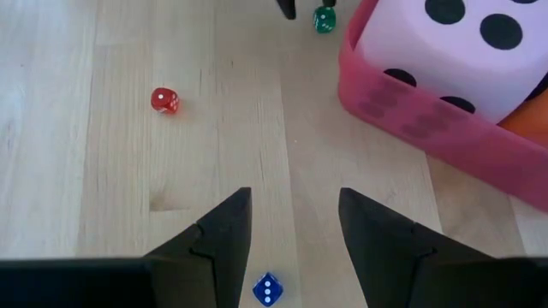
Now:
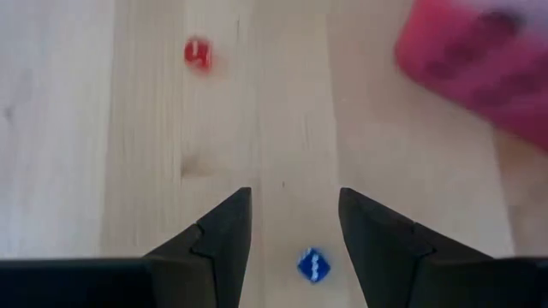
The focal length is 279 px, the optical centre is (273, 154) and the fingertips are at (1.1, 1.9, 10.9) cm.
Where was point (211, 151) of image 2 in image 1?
[177, 186]
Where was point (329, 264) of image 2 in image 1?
[281, 287]
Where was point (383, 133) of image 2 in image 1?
[331, 162]
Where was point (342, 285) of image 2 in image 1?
[296, 305]
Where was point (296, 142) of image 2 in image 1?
[253, 174]
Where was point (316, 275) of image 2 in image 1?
[269, 299]
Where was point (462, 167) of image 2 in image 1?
[401, 190]
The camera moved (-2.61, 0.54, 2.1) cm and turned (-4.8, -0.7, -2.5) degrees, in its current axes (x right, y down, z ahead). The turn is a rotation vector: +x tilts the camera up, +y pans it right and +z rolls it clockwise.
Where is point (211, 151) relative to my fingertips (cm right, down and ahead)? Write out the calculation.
Match in image 1: (177, 186)
Lens distortion: small
With the camera's turn undone = (177, 186) rotated by (4.8, 0.7, 2.5) degrees = (181, 158)
Disparity in x = 181 - 211 = -30 px
Pixels from centre = 181 - 273 = -92 px
Depth = (focal length * move right - pixels from centre * move ahead) / disparity = (279 * (-2.61) - (-92) * 2.1) / (-30) = (-728.19 - (-193.2)) / (-30) = -534.99 / (-30) = 17.8 cm
Right of the camera = (x - centre x) * depth / focal length = (211 - 273) * 17.8 / 279 = -4.0 cm
Down from the camera = (y - centre y) * depth / focal length = (151 - 154) * 17.8 / 279 = -0.2 cm
From the fingertips = (right, down, depth) - fingertips = (-4.0, -0.2, 17.8) - (1.1, 1.9, 10.9) = (-5.1, -2.1, 6.9) cm
Would closing now pinch that exact spot? no
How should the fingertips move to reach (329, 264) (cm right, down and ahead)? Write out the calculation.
Match in image 1: (281, 287)
Lens distortion: small
With the camera's turn undone = (281, 287) rotated by (4.8, 0.7, 2.5) degrees = (279, 260)
Disparity in x = 279 - 329 = -50 px
Pixels from centre = 279 - 273 = 6 px
Depth = (focal length * move right - pixels from centre * move ahead) / disparity = (279 * (-2.61) - 6 * 2.1) / (-50) = (-728.19 - 12.6) / (-50) = -740.79 / (-50) = 14.8 cm
Right of the camera = (x - centre x) * depth / focal length = (329 - 273) * 14.8 / 279 = 3.0 cm
Down from the camera = (y - centre y) * depth / focal length = (264 - 154) * 14.8 / 279 = 5.8 cm
From the fingertips = (right, down, depth) - fingertips = (3.0, 5.8, 14.8) - (1.1, 1.9, 10.9) = (1.9, 3.9, 3.9) cm
Would closing now pinch that exact spot? no
